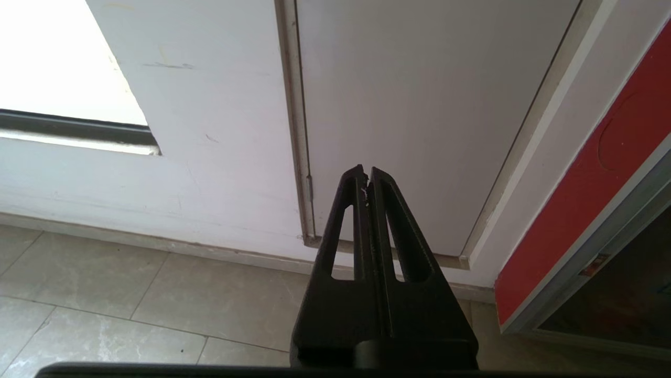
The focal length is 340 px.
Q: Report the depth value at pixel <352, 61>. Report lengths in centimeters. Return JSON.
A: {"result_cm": 73.3}
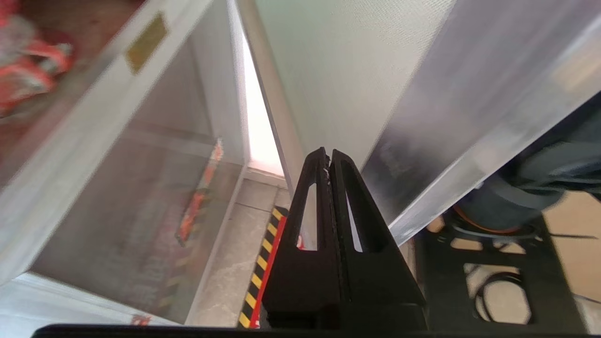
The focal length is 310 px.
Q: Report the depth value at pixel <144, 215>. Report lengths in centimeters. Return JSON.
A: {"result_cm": 49.3}
